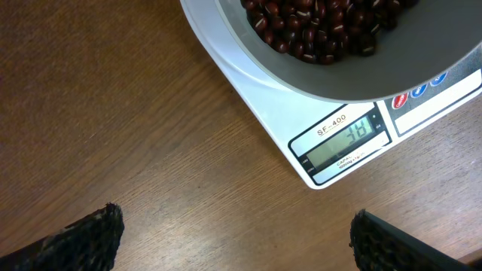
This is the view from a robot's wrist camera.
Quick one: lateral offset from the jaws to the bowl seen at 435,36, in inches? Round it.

Right by 3 inches

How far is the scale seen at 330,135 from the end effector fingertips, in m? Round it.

0.11 meters

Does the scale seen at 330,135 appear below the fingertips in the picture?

No

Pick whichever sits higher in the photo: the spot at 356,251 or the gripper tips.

The gripper tips

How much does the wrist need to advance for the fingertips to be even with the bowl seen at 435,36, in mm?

45 millimeters

